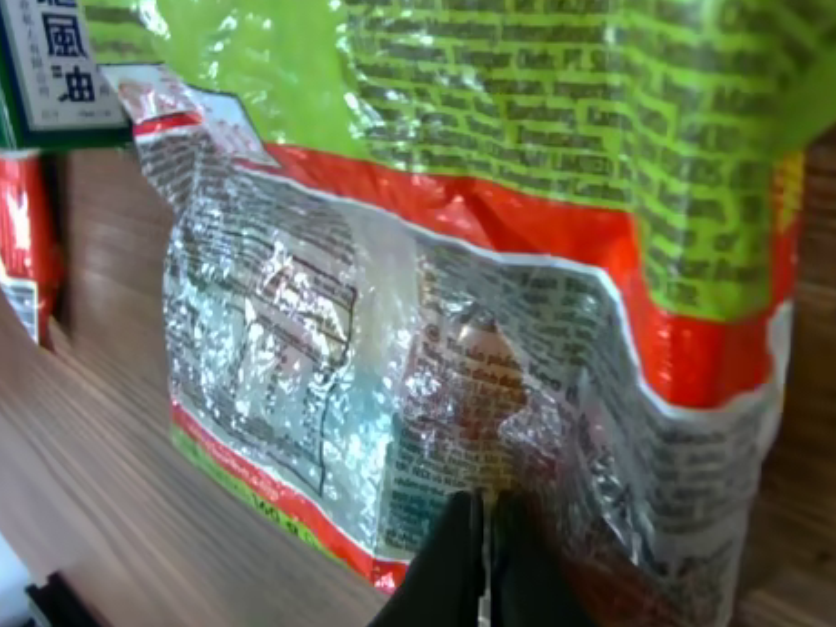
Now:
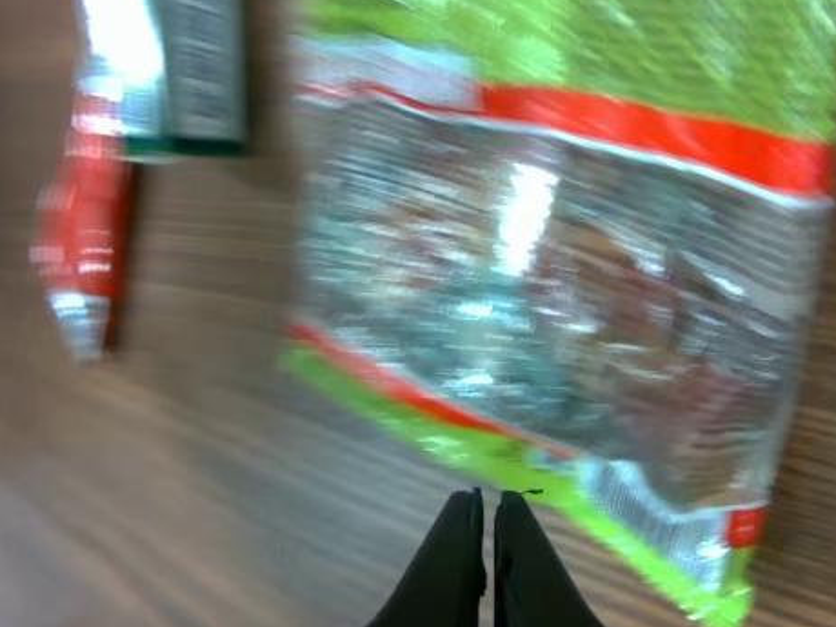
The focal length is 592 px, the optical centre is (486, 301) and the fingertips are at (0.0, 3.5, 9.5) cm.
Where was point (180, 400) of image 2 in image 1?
[122, 393]
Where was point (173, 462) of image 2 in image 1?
[125, 449]
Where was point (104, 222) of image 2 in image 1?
[21, 206]
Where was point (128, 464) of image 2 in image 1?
[93, 440]
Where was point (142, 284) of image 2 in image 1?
[78, 268]
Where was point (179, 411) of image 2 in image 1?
[122, 403]
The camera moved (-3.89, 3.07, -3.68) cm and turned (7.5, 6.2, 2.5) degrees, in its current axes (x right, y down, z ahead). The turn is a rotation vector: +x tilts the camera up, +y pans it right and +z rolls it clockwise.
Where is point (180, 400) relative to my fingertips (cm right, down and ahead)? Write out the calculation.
In image 1: (122, 393)
Lens distortion: small
Without the rotation = (122, 393) rotated by (-7.5, -6.2, -2.5) degrees = (19, 505)
Disparity in x = 19 - 180 = -161 px
Pixels from centre = 19 - 486 = -467 px
Depth = (focal length * move right - pixels from centre * move ahead) / disparity = (592 * (-3.89) - (-467) * (-3.68)) / (-161) = (-2302.88 - 1718.56) / (-161) = -4021.44 / (-161) = 25.0 cm
Right of the camera = (x - centre x) * depth / focal length = (180 - 486) * 25.0 / 592 = -12.9 cm
Down from the camera = (y - centre y) * depth / focal length = (400 - 301) * 25.0 / 592 = 4.2 cm
Offset = (right, down, depth) - fingertips = (-12.9, 4.2, 25.0) - (0.0, 3.5, 9.5) = (-12.9, 0.7, 15.5) cm
Between the fingers? no
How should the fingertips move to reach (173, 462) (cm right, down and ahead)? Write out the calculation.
In image 1: (125, 449)
Lens distortion: small
Without the rotation = (125, 449) rotated by (-7.5, -6.2, -2.5) degrees = (20, 570)
Disparity in x = 20 - 173 = -153 px
Pixels from centre = 20 - 486 = -466 px
Depth = (focal length * move right - pixels from centre * move ahead) / disparity = (592 * (-3.89) - (-466) * (-3.68)) / (-153) = (-2302.88 - 1714.88) / (-153) = -4017.76 / (-153) = 26.3 cm
Right of the camera: about -14.1 cm
Down from the camera: about 7.2 cm
Offset = (right, down, depth) - fingertips = (-14.1, 7.2, 26.3) - (0.0, 3.5, 9.5) = (-14.1, 3.7, 16.8) cm
Between the fingers? no
